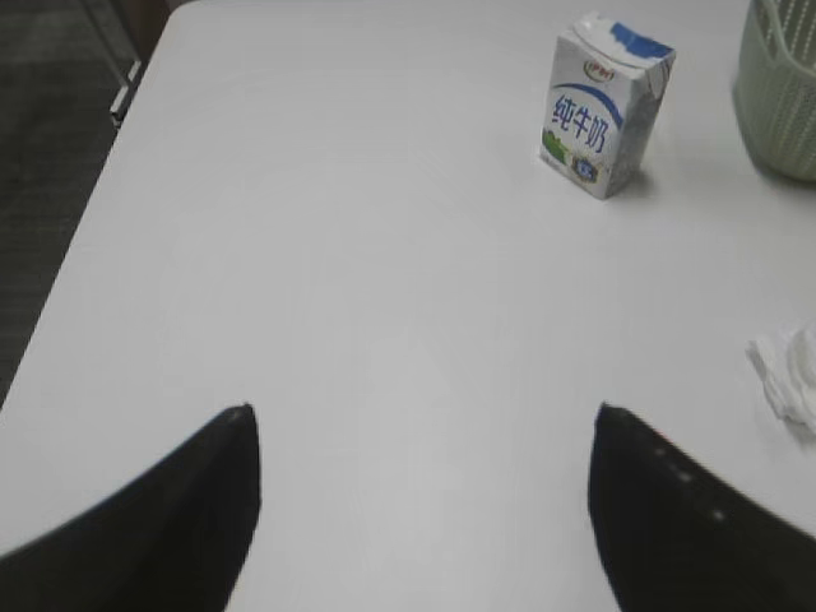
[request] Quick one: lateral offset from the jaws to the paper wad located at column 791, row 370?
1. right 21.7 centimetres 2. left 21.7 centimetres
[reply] 1. right 21.7 centimetres
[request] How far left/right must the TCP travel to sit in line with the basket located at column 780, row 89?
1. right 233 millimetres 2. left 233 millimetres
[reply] 1. right 233 millimetres
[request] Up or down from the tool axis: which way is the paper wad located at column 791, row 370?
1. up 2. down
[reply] 2. down
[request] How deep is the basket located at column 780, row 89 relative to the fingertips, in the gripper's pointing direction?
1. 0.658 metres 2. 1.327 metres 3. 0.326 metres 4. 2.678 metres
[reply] 3. 0.326 metres
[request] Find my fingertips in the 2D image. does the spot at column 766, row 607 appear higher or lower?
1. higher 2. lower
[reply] 2. lower
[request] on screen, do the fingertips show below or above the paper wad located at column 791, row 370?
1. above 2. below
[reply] 2. below
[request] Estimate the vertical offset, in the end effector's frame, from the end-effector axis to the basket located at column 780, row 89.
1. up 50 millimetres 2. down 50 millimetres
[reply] 1. up 50 millimetres
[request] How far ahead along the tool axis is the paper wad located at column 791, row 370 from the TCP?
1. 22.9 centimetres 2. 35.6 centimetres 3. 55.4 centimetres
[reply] 1. 22.9 centimetres
